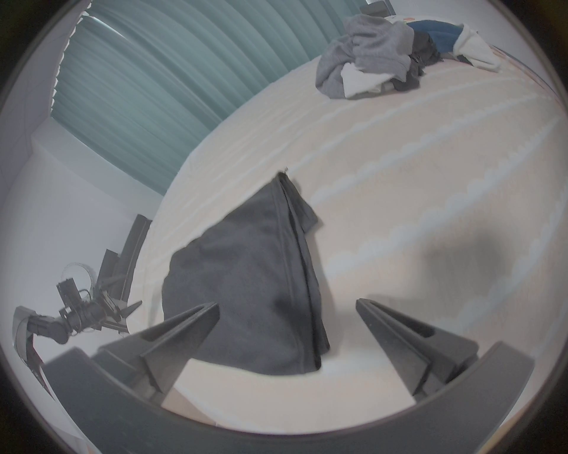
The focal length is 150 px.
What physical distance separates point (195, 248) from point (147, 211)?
245.1cm

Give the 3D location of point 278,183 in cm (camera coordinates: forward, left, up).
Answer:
(17.6, 0.6, 5.2)

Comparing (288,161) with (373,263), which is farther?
(288,161)

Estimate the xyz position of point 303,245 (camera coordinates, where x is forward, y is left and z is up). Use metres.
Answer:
(0.139, -0.018, -0.016)

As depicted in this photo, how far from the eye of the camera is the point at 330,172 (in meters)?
0.170

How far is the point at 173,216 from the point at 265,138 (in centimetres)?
45.1

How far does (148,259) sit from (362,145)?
0.810m

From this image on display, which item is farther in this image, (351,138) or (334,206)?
(351,138)

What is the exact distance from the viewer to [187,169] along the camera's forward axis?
0.849m

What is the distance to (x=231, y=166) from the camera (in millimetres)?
358

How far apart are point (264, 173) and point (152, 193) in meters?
2.646

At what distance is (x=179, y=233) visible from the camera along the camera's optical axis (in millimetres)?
385

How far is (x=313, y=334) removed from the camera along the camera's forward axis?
10.2 centimetres

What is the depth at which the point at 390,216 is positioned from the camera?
0.114m

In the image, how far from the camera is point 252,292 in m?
0.143

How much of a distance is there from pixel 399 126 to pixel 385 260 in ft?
0.549

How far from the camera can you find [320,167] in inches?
7.20

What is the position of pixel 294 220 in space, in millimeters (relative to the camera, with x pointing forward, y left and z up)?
(152, -11, 7)

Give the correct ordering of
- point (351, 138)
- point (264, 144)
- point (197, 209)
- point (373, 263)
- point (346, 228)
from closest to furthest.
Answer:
point (373, 263) → point (346, 228) → point (351, 138) → point (264, 144) → point (197, 209)

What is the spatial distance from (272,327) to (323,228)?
10.2 cm

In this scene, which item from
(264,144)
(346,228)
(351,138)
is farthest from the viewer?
(264,144)

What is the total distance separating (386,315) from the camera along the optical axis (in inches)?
2.44

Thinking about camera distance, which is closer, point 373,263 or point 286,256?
point 373,263
